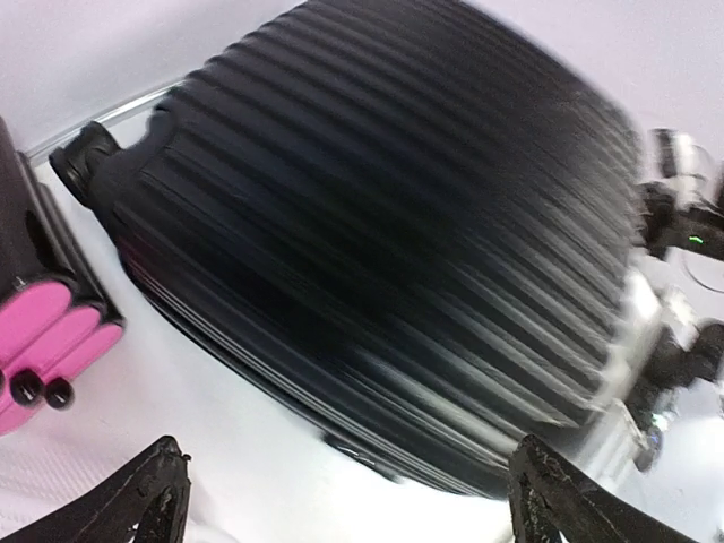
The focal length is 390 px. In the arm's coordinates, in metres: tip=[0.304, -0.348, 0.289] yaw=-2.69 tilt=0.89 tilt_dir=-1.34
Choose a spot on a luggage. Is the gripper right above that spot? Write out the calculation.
Luggage: pixel (385, 226)
Going straight down, the gripper lands at: (273, 437)
Error right in the picture ≈ 0.035 m
Error up in the picture ≈ 0.109 m
Picture right, in the arm's axes = (cos(yaw), sin(yaw)) = (cos(-2.69), sin(-2.69)) = (-0.900, -0.436)
Picture up, in the arm's axes = (-sin(yaw), cos(yaw)) = (0.436, -0.900)
Move = error right × picture right + error up × picture up = 0.035 × (-0.900, -0.436) + 0.109 × (0.436, -0.900) = (0.016, -0.113) m
Target = tip + move = (0.304, -0.348) + (0.016, -0.113) = (0.320, -0.461) m
Length of the move = √(0.016² + (-0.113)²) = 0.114 m
Lined up (within 0.02 m)? 0.114 ≥ 0.02, so no
